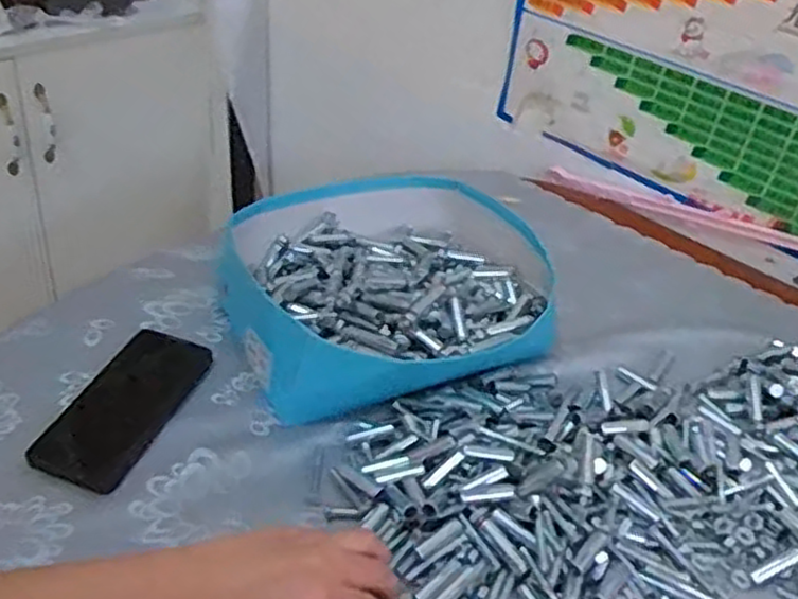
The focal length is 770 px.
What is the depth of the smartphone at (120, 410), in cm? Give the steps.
Edge pixels: (189, 340), (61, 478)
Real size parallel to the image plane ~ 15.6 cm
Size in pixels = sqrt((189 - 61)**2 + (478 - 340)**2) = 188 px
Distance from the camera = focal length * real size / size in pixels = 770 * 15.6 / 188 = 63.9 cm
